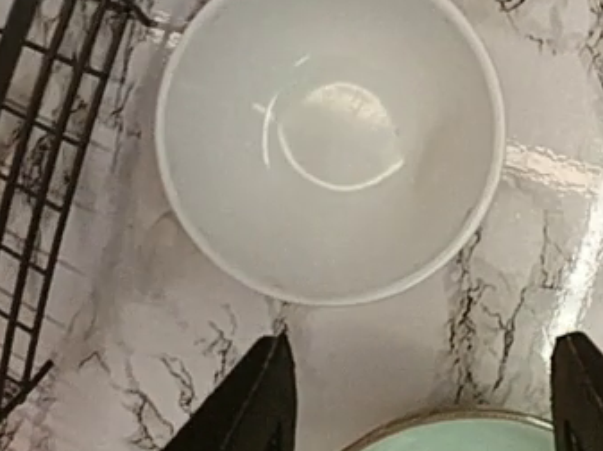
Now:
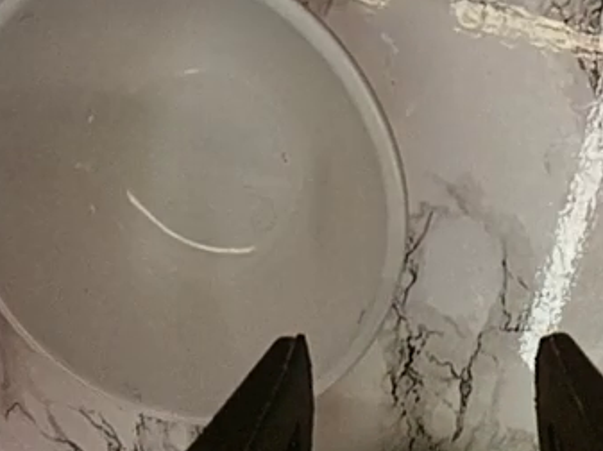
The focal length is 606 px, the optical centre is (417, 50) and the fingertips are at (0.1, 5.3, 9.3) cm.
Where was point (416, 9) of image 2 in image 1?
[495, 41]
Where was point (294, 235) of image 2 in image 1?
[397, 190]
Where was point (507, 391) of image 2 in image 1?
[541, 343]
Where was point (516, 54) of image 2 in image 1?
[560, 77]
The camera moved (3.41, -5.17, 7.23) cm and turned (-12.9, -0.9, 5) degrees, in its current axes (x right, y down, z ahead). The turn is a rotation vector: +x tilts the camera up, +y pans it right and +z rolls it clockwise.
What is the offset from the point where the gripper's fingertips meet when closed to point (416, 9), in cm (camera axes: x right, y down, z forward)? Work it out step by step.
In image 1: (495, 41)
Lens distortion: small
Without the rotation = (495, 41) rotated by (12.9, 0.9, -5) degrees = (500, -106)
Shift in y = -106 - 9 = -115 px
Pixels from centre = -106 - 50 = -156 px
Depth = (focal length · move down - pixels from centre · move ahead) / shift = (606 · (-5.17) - (-156) · 7.23) / (-115) = (-3133.02 - (-1127.88)) / (-115) = -2005.14 / (-115) = 17.4 cm
Right of the camera = (x - centre x) · depth / focal length = (416 - 417) · 17.4 / 606 = 0.0 cm
Down from the camera = (y - centre y) · depth / focal length = (9 - 50) · 17.4 / 606 = -1.2 cm
From the fingertips = (right, down, depth) - fingertips = (0.0, -1.2, 17.4) - (0.1, 5.3, 9.3) = (-0.1, -6.5, 8.1) cm
Between the fingers? no
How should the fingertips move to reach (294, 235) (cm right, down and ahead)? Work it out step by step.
In image 1: (397, 190)
Lens distortion: small
Without the rotation = (397, 190) rotated by (12.9, 0.9, -5) degrees = (413, 52)
Shift in y = 52 - 235 = -183 px
Pixels from centre = 52 - 50 = 2 px
Depth = (focal length · move down - pixels from centre · move ahead) / shift = (606 · (-5.17) - 2 · 7.23) / (-183) = (-3133.02 - 14.46) / (-183) = -3147.48 / (-183) = 17.2 cm
Right of the camera ≈ -3.7 cm
Down from the camera ≈ 5.5 cm
From the fingertips = (right, down, depth) - fingertips = (-3.7, 5.5, 17.2) - (0.1, 5.3, 9.3) = (-3.8, 0.2, 7.9) cm
Between the fingers? no
